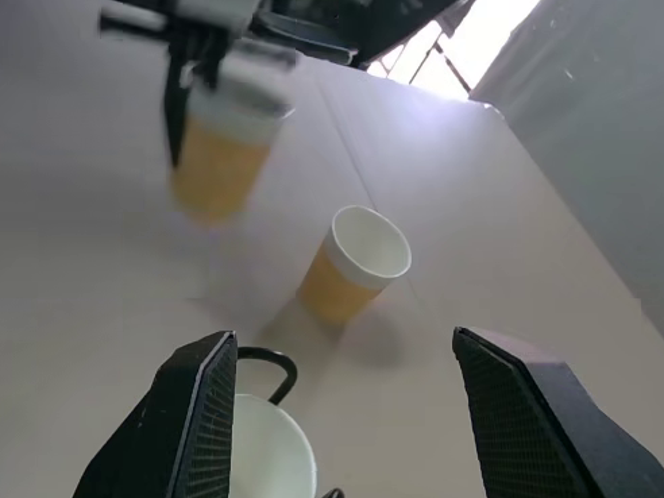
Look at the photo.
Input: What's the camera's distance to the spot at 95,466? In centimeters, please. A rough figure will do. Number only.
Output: 6
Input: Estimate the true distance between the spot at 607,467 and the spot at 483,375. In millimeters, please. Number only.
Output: 29
